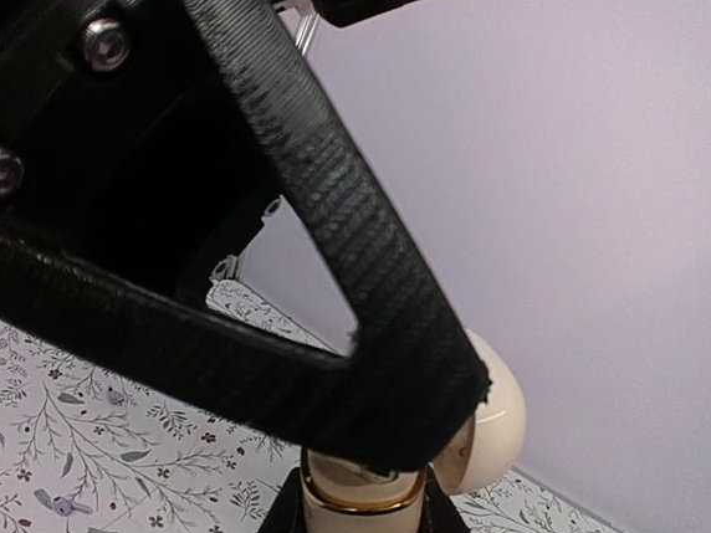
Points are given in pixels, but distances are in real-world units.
As the crow flies, pixel 440,149 to pixel 615,127 is 28 cm.
In the real scene, pixel 439,209 and pixel 327,488 are separated by 62 cm, point to point.
The depth of pixel 439,209 is 65 cm.
For pixel 331,306 versus pixel 615,127, closer to the camera is pixel 615,127.
